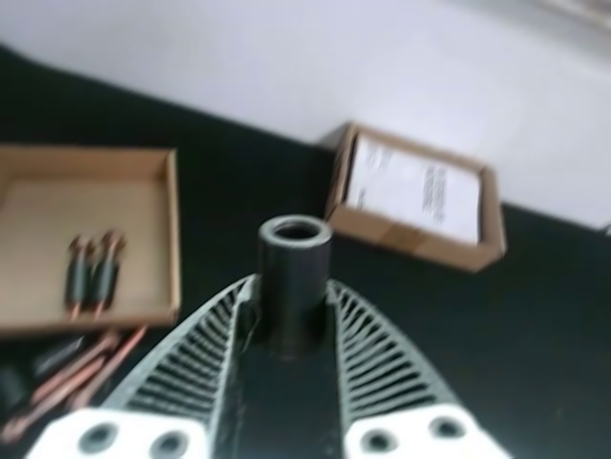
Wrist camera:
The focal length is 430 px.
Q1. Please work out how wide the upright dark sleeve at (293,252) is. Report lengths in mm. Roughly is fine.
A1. Approximately 19mm.

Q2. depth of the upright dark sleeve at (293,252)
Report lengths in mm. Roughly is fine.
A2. Approximately 115mm.

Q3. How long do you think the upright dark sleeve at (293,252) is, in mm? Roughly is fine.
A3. Approximately 42mm.

